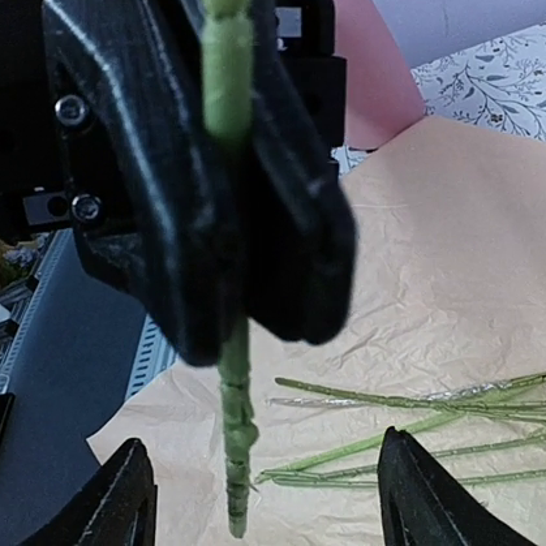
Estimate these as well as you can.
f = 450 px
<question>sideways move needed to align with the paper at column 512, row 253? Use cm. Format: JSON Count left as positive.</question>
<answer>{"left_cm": -21.3}</answer>
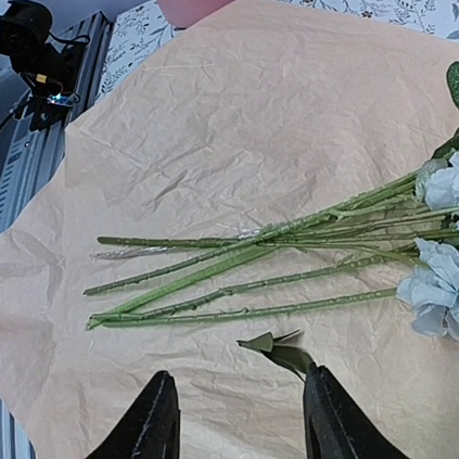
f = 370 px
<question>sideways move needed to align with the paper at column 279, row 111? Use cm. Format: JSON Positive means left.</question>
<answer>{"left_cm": -3.9}</answer>
